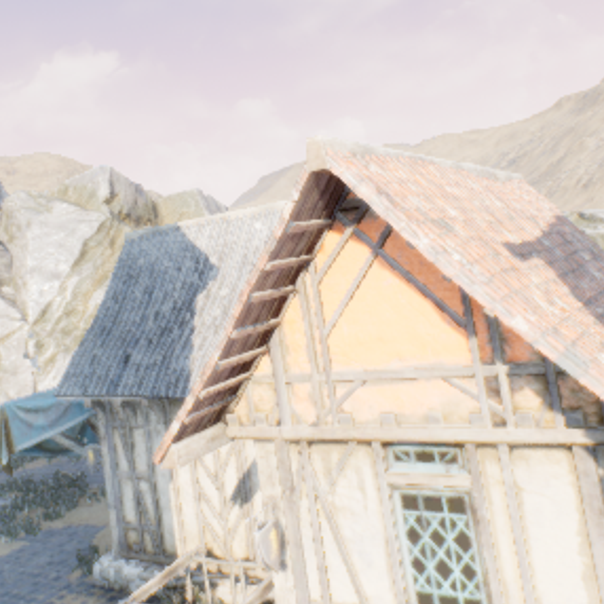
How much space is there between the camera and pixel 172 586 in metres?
12.1

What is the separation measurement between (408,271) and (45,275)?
101 ft

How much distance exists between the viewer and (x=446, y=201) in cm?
778

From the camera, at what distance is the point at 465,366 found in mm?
6919

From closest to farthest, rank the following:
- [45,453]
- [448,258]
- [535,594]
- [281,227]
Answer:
[448,258] < [281,227] < [535,594] < [45,453]

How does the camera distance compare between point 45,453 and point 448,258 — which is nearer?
point 448,258

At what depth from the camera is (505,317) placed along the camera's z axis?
5801 mm

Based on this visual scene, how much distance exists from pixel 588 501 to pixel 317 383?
107 inches

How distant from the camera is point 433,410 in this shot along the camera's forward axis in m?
7.14

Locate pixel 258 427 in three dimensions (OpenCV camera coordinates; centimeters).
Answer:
(-55, 137, 811)

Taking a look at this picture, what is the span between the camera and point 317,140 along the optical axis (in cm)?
623

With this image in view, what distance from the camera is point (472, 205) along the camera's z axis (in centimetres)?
855

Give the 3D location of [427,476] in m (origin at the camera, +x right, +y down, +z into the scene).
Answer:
(1.23, 1.70, 7.44)

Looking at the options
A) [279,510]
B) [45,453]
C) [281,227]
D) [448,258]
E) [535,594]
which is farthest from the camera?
[45,453]

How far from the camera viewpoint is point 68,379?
1289 cm

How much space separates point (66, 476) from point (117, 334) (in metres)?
8.86

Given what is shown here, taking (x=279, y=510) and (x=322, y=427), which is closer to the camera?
(x=322, y=427)

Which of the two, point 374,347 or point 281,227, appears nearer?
point 281,227

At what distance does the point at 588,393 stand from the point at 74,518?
1378 centimetres

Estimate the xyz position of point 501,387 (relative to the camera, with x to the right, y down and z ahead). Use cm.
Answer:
(183, 73, 674)

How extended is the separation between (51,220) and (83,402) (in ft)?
81.8

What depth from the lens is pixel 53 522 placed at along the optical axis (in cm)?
1669

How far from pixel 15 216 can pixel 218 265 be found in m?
28.3
